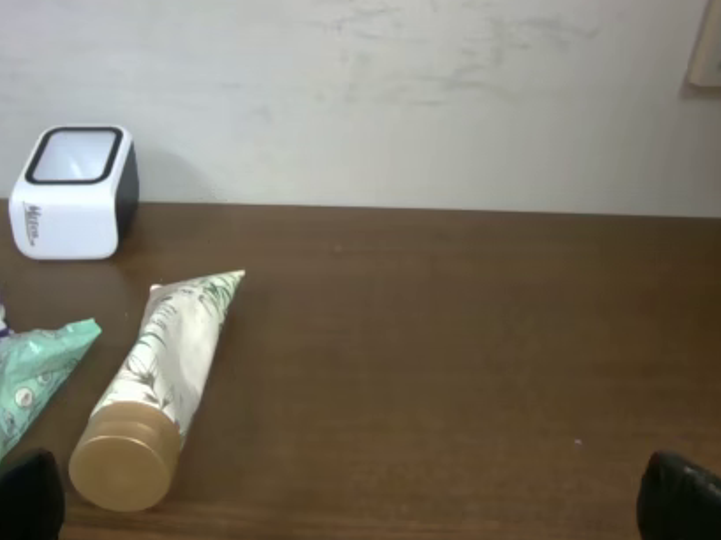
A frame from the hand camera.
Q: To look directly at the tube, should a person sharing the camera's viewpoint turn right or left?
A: left
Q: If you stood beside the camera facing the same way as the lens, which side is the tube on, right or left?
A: left
